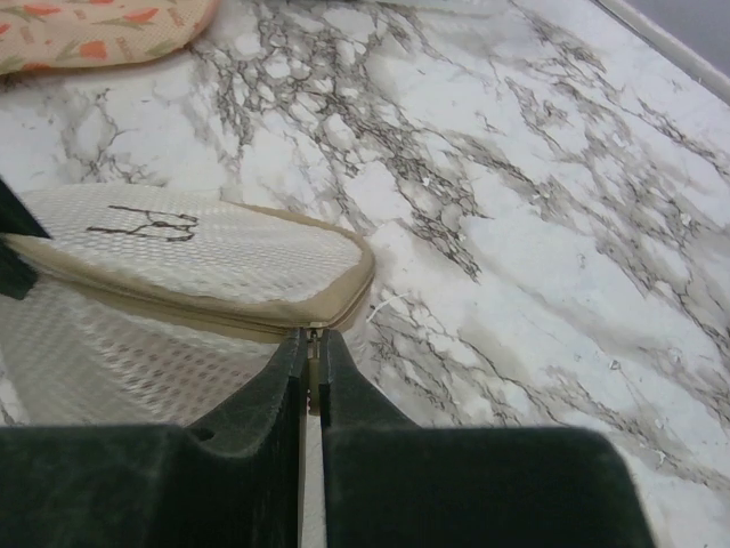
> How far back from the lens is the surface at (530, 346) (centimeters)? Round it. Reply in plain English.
The surface at (530, 346) lies at roughly 33 cm from the camera.
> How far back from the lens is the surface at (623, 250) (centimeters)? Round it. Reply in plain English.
The surface at (623, 250) lies at roughly 38 cm from the camera.
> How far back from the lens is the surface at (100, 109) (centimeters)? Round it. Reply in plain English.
The surface at (100, 109) lies at roughly 39 cm from the camera.
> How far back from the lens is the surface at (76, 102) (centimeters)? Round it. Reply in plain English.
The surface at (76, 102) lies at roughly 39 cm from the camera.
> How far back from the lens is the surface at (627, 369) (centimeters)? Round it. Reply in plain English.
The surface at (627, 369) lies at roughly 33 cm from the camera.
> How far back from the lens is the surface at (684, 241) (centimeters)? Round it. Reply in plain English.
The surface at (684, 241) lies at roughly 39 cm from the camera.
